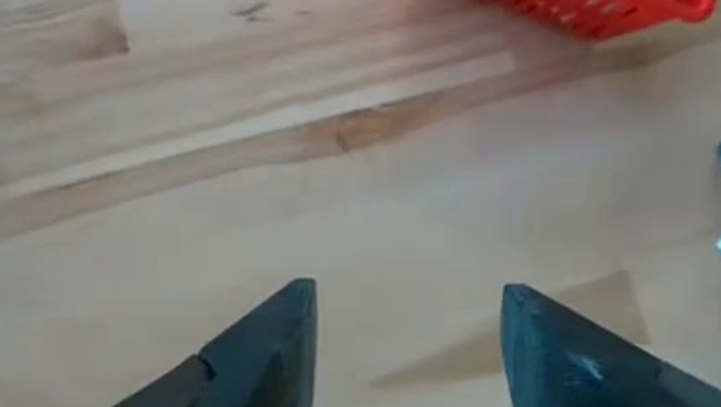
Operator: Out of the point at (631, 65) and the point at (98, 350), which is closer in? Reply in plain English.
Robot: The point at (98, 350) is nearer the lens.
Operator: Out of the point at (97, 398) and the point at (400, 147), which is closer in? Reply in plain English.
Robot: The point at (97, 398) is nearer the lens.
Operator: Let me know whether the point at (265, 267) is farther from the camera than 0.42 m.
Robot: no
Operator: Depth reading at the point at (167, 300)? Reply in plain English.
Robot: Looks like 0.220 m.
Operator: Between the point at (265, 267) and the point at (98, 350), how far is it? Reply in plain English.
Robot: ~0.066 m
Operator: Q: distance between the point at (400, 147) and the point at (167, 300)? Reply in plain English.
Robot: Just about 0.108 m.
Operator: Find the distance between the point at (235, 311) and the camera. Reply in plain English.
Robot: Estimated at 0.224 m.
